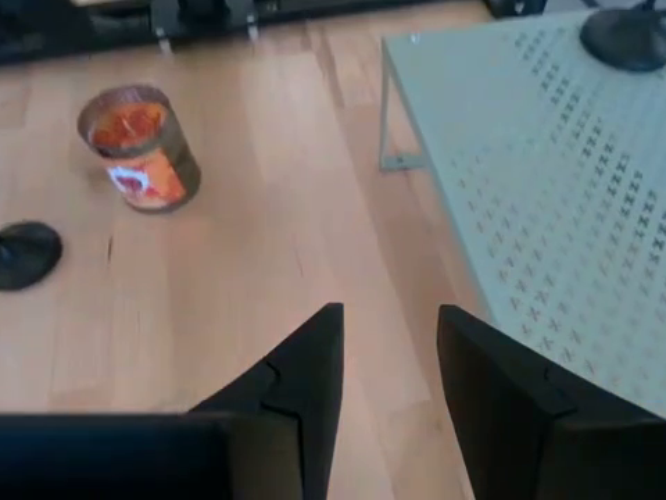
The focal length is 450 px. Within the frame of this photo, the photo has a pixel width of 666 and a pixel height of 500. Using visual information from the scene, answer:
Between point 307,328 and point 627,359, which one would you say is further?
point 627,359

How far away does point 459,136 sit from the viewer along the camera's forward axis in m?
0.290

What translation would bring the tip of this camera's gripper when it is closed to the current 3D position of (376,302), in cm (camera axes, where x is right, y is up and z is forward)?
(2.2, -2.6, 27.4)

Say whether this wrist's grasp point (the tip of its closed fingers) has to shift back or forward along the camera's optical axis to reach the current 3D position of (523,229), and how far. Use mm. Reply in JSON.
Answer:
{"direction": "forward", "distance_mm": 146}

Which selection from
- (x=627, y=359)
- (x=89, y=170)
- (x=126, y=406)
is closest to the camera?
(x=627, y=359)

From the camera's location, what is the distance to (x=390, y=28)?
1.857 ft

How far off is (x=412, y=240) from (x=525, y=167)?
149 mm

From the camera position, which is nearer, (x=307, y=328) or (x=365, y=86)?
(x=307, y=328)

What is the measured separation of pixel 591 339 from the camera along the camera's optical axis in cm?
22.0

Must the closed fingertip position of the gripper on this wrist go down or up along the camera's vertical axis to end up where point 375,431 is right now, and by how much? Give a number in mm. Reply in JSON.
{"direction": "down", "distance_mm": 115}

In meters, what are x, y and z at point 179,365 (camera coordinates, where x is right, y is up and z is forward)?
(-0.121, -0.091, 0.360)

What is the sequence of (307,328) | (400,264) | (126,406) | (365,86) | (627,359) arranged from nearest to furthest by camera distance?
(307,328)
(627,359)
(126,406)
(400,264)
(365,86)

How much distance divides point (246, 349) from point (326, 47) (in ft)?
1.248

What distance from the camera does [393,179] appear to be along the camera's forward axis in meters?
0.446

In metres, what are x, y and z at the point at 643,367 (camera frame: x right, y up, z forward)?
(0.152, -0.057, 0.212)

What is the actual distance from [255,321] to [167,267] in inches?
3.85

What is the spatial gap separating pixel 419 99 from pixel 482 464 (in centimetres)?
27.2

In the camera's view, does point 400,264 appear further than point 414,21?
No

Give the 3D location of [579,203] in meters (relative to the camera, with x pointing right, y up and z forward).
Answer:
(0.147, 0.028, 0.262)

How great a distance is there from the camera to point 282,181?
1.475ft

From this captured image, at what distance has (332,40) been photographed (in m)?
0.556

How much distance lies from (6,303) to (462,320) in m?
0.427

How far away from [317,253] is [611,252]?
0.774 feet

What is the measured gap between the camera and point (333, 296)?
0.386 meters

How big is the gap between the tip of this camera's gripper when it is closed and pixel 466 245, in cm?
15.6

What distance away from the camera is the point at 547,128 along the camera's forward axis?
293mm

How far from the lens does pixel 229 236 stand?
0.419 meters
